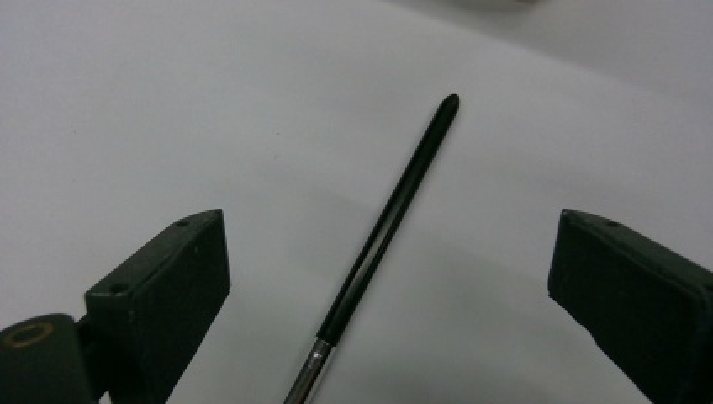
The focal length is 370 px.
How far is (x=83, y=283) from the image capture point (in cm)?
12.1

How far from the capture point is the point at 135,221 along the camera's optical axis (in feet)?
0.420

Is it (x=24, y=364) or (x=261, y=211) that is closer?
(x=24, y=364)

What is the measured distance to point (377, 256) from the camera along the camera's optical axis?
4.86 inches

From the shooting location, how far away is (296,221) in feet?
0.422

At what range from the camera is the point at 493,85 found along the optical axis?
146 millimetres

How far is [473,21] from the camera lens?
156mm

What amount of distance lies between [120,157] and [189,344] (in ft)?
0.308

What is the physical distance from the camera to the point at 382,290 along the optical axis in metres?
0.122

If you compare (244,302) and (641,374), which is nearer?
(641,374)

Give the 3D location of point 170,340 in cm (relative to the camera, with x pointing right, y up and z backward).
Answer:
(-3.4, -2.6, -6.7)

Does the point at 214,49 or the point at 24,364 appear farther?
the point at 214,49

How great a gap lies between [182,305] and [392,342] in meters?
0.070

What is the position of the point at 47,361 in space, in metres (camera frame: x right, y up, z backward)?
(-0.042, -0.022, -0.050)

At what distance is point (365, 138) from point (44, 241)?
4.66 inches

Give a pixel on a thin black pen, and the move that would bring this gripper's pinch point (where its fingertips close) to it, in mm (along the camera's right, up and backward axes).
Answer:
[396, 211], offset (5, 3, -16)

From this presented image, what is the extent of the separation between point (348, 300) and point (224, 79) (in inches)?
3.90

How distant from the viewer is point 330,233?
12.7 cm
